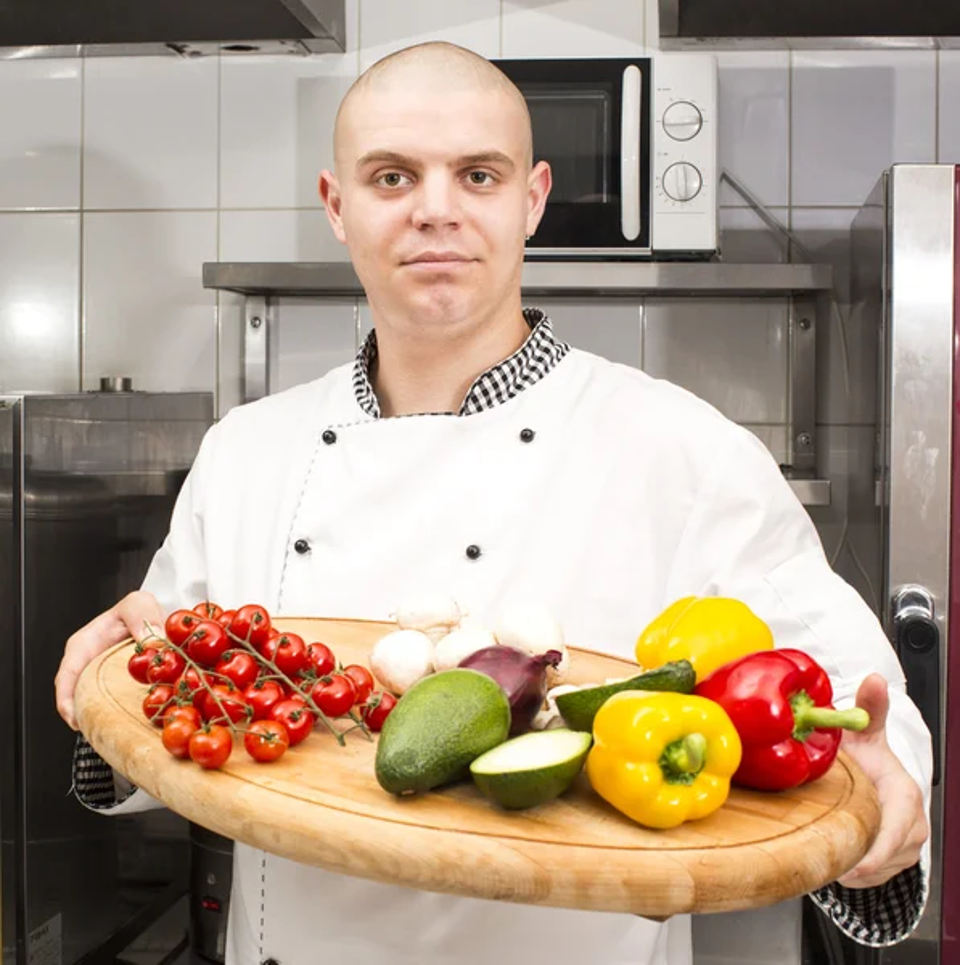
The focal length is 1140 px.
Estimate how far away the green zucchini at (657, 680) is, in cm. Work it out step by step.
Edges: (561, 716), (696, 678)
Physical size ~ 9.3 cm
Apparent size = sqrt((696 - 561)**2 + (716 - 678)**2) = 140 px
Depth = focal length * physical size / apparent size = 1140 * 9.3 / 140 = 75.7 cm
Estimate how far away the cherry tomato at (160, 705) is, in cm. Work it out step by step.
Edges: (168, 684), (151, 723)
Physical size ~ 3.1 cm
Apparent size = sqrt((168 - 151)**2 + (723 - 684)**2) = 43 px
Depth = focal length * physical size / apparent size = 1140 * 3.1 / 43 = 82.2 cm
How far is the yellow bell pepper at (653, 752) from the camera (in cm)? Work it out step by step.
Edges: (586, 760), (741, 760)
Physical size ~ 9.1 cm
Apparent size = 741 - 586 = 155 px
Depth = focal length * physical size / apparent size = 1140 * 9.1 / 155 = 66.9 cm
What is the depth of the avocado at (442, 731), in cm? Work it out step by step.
Edges: (381, 787), (495, 681)
Physical size ~ 9.7 cm
Apparent size = sqrt((495 - 381)**2 + (787 - 681)**2) = 156 px
Depth = focal length * physical size / apparent size = 1140 * 9.7 / 156 = 70.9 cm
